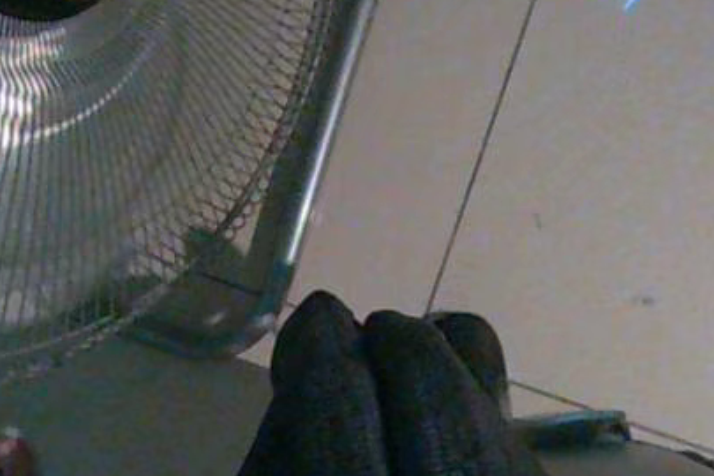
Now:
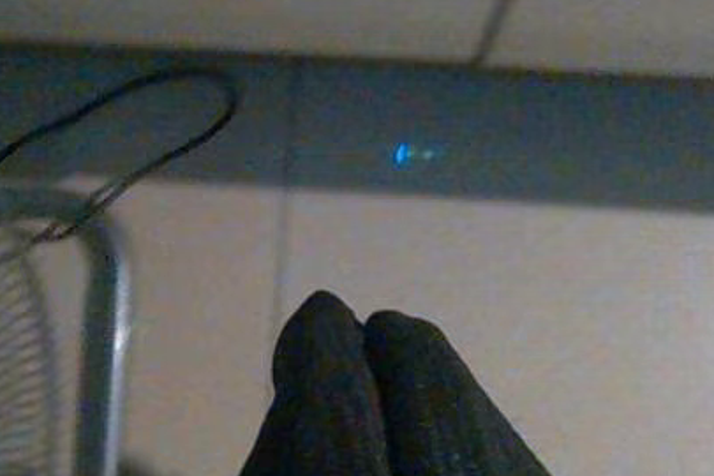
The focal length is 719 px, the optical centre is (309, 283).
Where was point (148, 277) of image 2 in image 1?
out of view
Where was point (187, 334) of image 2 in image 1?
[430, 41]
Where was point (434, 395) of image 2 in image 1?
on the gripper
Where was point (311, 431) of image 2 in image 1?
on the gripper
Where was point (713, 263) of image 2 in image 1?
out of view
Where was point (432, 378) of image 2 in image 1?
on the gripper
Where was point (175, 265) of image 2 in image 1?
out of view
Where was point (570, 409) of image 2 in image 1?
out of view
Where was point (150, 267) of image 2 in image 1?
out of view
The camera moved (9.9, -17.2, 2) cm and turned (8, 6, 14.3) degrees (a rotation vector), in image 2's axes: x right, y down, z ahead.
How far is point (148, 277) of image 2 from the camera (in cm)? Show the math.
Same point in image 1: out of view, so can't triangulate
Depth by eye ≈ 61.8 cm
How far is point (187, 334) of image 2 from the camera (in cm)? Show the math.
Same point in image 1: (430, 41)
Lens distortion: small
Without the rotation = (430, 41) rotated by (-8, -6, -14.3) degrees = (303, 137)
Shift in y = 137 - 334 = -197 px
Pixels from centre = 137 - 283 = -146 px
Depth = (focal length × move down - pixels from centre × move ahead) / shift = (719 × (-17.2) - (-146) × 2) / (-197) = (-12366.8 - (-292)) / (-197) = -12074.8 / (-197) = 61.3 cm
